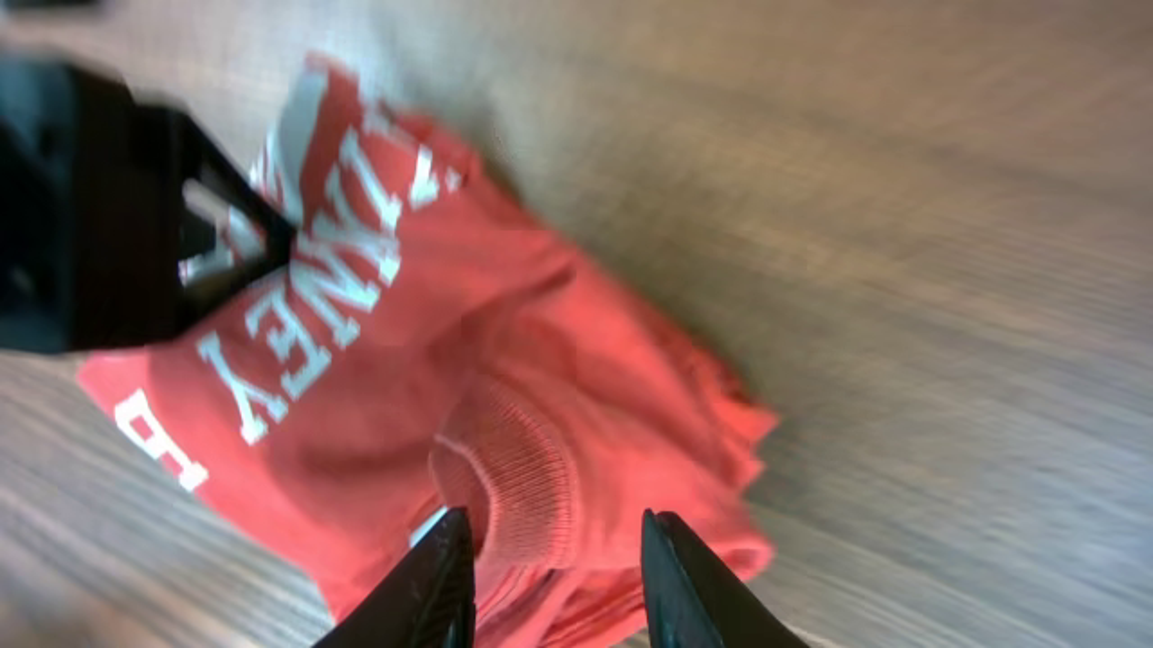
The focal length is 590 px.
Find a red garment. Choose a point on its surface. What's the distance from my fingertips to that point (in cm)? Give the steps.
Where the fingertips would meet: at (569, 536), depth ≈ 9.5 cm
Red garment: at (438, 371), depth ≈ 20.8 cm
Ahead = object depth - fingertip depth = 20.8 - 9.5 = 11.3 cm
Right of the fingertips ≈ -4.7 cm
Down from the fingertips ≈ -1.7 cm
Distance = √(ahead² + right² + down²) = √(11.3² + (-4.7)² + (-1.7)²) = 12.4 cm
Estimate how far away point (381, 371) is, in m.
0.211
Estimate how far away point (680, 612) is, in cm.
7.1
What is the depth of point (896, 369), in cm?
19.9
